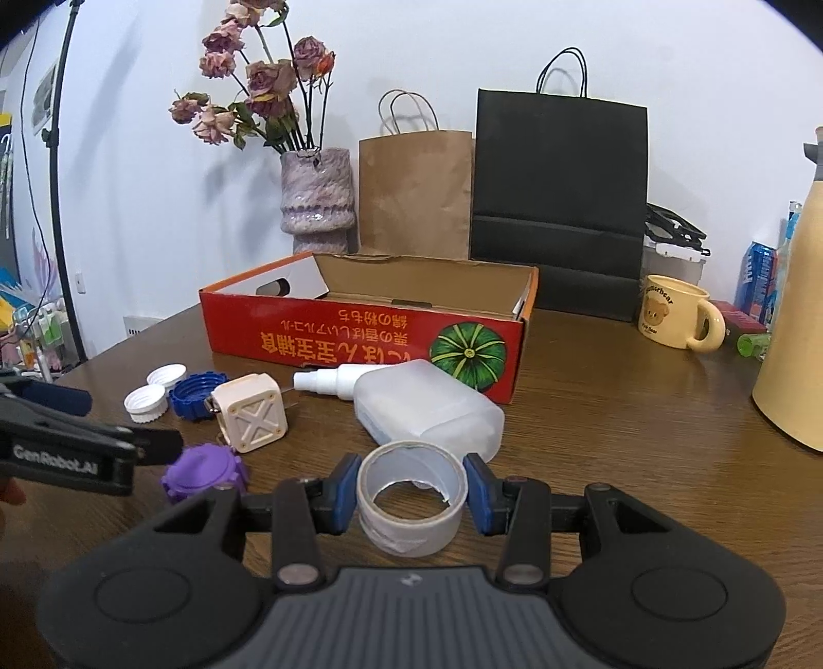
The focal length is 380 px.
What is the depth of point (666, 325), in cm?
41.4
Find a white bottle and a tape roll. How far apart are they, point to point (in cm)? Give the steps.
White bottle: at (324, 382), depth ≈ 29.4 cm
Tape roll: at (412, 461), depth ≈ 15.0 cm
Offset in the image plane ≈ 7.5 cm
Depth offset = 29.4 − 15.0 = 14.4 cm
Straight-line distance = √(offset in the image plane² + depth offset²) = √(7.5² + 14.4²) = 16.2 cm
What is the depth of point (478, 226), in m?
0.526
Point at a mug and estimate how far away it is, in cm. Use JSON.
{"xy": [675, 312], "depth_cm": 40.0}
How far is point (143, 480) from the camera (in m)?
0.204
